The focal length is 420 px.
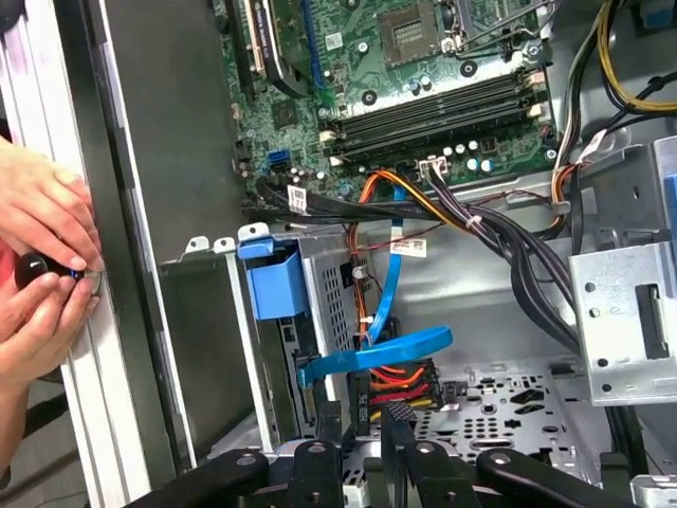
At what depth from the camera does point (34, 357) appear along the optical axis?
0.414m

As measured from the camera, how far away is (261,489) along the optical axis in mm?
103

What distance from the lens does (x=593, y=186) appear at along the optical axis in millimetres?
228

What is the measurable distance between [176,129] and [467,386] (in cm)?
27.1

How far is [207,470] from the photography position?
102 mm

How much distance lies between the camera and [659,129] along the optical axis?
0.277 meters

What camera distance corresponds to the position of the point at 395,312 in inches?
13.90

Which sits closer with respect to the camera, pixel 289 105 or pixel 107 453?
pixel 289 105

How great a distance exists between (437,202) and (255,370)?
0.153 meters

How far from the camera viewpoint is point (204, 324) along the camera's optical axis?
0.281 metres

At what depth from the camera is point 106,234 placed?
21.8 cm

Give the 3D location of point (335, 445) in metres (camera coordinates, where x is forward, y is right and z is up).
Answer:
(0.117, 0.000, -0.052)

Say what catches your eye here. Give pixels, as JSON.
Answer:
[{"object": "blue cable", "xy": [381, 356]}]

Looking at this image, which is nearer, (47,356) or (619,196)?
(619,196)

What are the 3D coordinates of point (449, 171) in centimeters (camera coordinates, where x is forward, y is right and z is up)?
(31.1, 8.4, 6.4)

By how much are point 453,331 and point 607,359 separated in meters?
0.179

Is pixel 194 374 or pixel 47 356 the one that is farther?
pixel 47 356

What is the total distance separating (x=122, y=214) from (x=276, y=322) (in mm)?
97
